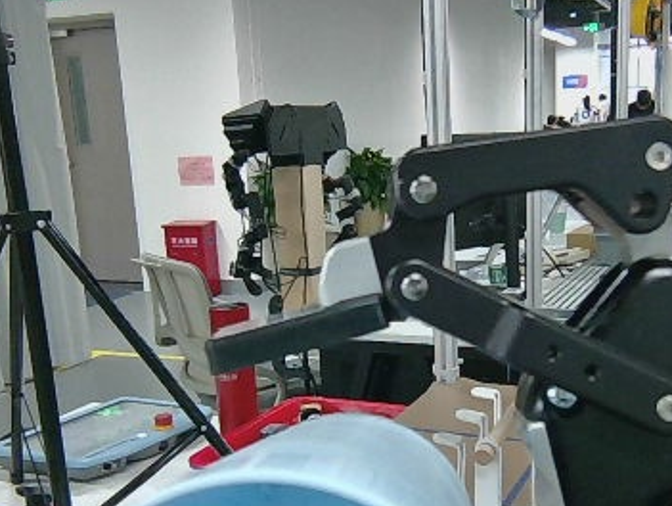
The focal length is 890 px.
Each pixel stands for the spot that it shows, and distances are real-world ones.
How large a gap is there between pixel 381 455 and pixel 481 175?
0.060 metres

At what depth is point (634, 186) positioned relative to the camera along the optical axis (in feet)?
0.599

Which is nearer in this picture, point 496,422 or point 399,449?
point 399,449

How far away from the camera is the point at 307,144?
7.479 feet

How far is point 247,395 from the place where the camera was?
1452mm

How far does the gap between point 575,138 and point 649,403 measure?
0.188 ft

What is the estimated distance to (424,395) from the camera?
1360 millimetres

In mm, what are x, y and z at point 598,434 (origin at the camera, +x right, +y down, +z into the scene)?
(56, 39, 184)

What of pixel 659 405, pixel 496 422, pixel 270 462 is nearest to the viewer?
pixel 270 462

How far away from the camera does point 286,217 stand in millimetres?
2264

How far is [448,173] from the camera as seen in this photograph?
18.2 centimetres

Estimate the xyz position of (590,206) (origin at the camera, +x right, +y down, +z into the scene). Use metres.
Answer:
(0.055, -0.010, 0.190)

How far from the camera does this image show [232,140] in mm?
2181

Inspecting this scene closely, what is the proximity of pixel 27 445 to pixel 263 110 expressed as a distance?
1.082m

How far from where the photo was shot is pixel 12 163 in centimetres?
102.8

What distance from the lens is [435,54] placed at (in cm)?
135.7

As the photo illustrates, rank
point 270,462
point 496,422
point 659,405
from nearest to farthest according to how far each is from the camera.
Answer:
point 270,462 < point 659,405 < point 496,422

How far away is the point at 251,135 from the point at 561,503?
6.670 ft

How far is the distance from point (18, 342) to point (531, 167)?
3.546ft

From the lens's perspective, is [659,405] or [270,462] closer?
[270,462]

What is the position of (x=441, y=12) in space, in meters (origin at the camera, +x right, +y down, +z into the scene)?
(0.159, -0.357, 1.353)

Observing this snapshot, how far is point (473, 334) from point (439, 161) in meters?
0.036

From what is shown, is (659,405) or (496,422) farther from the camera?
(496,422)
